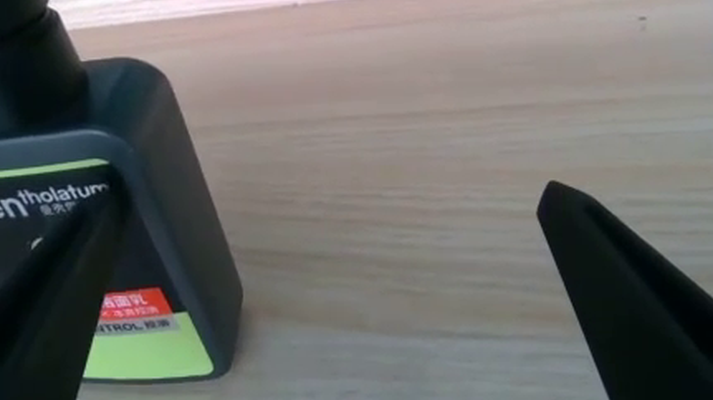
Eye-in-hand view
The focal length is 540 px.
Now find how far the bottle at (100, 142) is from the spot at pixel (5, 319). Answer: 4.8 centimeters
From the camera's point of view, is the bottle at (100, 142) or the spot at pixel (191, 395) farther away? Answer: the spot at pixel (191, 395)
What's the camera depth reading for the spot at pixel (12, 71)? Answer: 10.8 centimeters
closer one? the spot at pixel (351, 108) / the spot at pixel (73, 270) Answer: the spot at pixel (73, 270)
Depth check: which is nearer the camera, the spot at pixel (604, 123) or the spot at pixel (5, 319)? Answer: the spot at pixel (5, 319)
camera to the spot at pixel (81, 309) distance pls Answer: 9.2 centimeters
